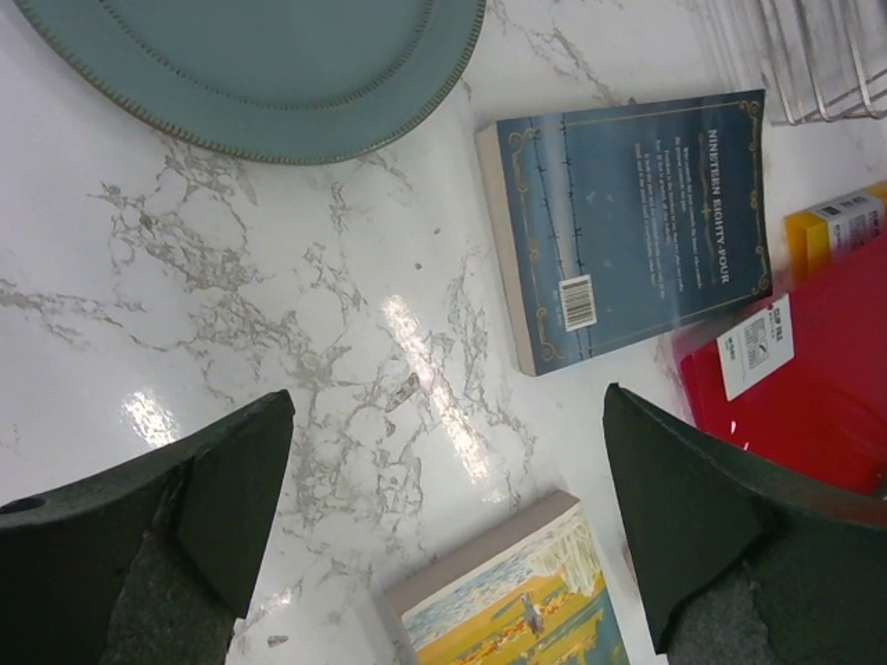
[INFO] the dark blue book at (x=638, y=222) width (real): 14 centimeters
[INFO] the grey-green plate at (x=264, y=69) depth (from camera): 26 centimeters
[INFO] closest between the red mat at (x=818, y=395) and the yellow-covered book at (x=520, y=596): the yellow-covered book
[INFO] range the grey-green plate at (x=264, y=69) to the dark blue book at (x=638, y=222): 23 centimeters
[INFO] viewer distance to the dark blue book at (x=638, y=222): 34 centimeters
